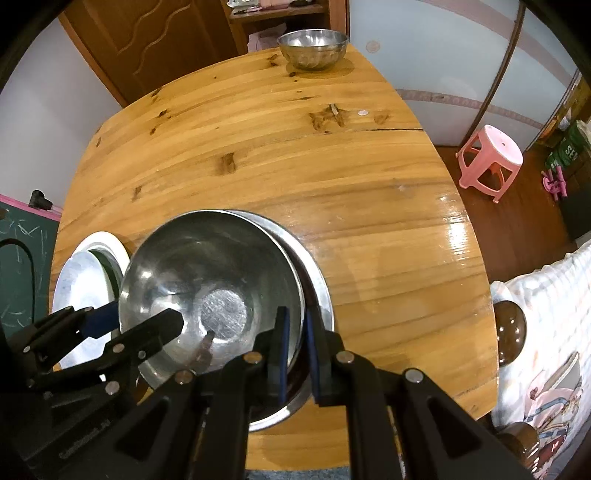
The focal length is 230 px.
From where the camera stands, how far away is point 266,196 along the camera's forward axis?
0.207 meters

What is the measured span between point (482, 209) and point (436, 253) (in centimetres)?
109.4

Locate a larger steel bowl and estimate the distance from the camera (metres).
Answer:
(318, 295), 0.122 metres

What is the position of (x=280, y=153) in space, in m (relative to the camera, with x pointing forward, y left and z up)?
(0.221, 0.017, 0.107)

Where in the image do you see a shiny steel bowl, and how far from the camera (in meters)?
(207,281), 0.161 meters

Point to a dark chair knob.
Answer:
(512, 332)

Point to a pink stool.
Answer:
[491, 163]

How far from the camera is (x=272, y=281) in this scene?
141 millimetres

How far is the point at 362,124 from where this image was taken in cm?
22.3

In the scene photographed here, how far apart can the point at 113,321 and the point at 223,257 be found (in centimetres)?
9.6

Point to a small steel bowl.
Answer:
(312, 48)

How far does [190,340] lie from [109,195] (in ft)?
0.922

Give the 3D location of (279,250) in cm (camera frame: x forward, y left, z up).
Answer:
(12.3, 0.9, 0.2)

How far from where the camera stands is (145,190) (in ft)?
0.774

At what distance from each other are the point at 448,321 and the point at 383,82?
1.089 feet

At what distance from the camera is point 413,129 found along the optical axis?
215mm

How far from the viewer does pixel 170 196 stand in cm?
22.5

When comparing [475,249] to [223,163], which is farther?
[223,163]

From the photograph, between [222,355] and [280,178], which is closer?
[222,355]

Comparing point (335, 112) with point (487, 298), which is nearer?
point (487, 298)

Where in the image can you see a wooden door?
(155,41)

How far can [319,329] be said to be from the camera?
98 millimetres

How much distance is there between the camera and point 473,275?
161 millimetres
